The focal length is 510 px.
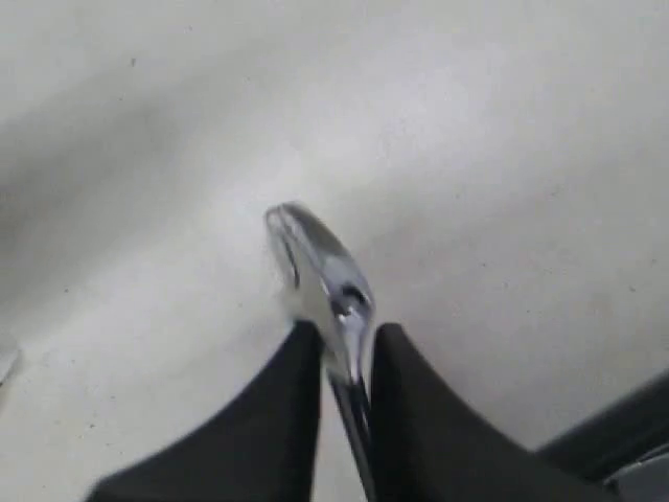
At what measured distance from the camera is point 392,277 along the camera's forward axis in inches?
7.95

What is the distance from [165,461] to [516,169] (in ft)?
0.548

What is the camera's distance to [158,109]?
0.202 meters

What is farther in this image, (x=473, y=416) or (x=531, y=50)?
(x=531, y=50)

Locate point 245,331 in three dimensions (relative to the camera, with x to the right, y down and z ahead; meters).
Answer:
(-0.036, 0.040, 0.209)

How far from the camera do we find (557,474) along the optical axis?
0.204 feet

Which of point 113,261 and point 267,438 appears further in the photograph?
point 113,261

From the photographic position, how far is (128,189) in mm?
207

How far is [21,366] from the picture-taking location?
0.218 metres

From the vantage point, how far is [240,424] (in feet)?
0.240

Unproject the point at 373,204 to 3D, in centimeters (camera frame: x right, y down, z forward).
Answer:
(1.6, -1.0, 19.9)

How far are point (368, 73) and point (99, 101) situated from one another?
0.346 feet

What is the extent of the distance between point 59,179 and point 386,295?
139mm

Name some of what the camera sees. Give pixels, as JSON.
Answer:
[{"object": "wrench", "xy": [314, 251]}]

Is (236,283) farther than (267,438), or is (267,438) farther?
(236,283)

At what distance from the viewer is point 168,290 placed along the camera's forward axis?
0.210 m

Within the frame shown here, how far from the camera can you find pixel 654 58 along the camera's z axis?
186mm

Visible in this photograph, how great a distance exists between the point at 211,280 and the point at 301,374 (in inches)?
4.97
